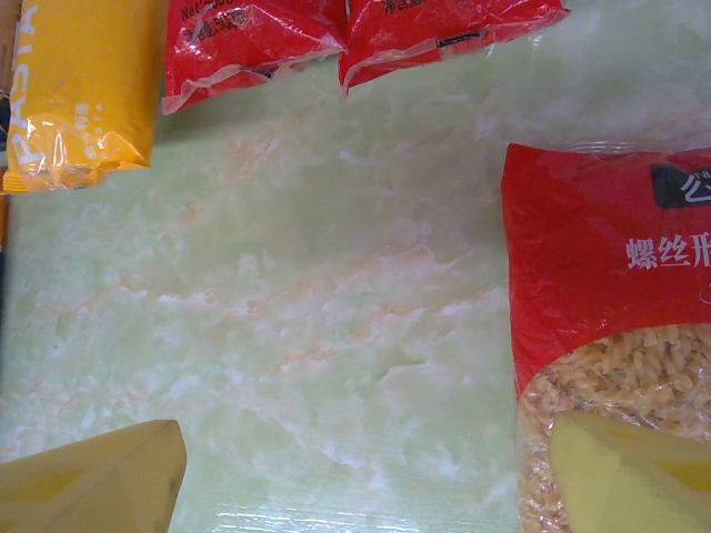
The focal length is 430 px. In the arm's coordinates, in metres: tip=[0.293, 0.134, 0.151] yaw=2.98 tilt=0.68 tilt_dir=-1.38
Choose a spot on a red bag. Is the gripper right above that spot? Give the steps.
Red bag: pixel (600, 245)
Where the gripper would land: (438, 386)
Gap right in the image ≈ 0.075 m
Gap up in the image ≈ 0.058 m
Image right, in the arm's axes = (cos(yaw), sin(yaw)) = (cos(2.98), sin(2.98)) = (-0.987, 0.161)
Image up, in the arm's axes = (-sin(yaw), cos(yaw)) = (-0.161, -0.987)
Move = gap right · image right + gap up · image up = 0.075 · (-0.987, 0.161) + 0.058 · (-0.161, -0.987) = (-0.083, -0.045) m
Goal = tip + move = (0.293, 0.134) + (-0.083, -0.045) = (0.210, 0.089) m
Length of the move = √((-0.083)² + (-0.045)²) = 0.094 m
Lined up (within 0.02 m)? 0.094 ≥ 0.02, so no
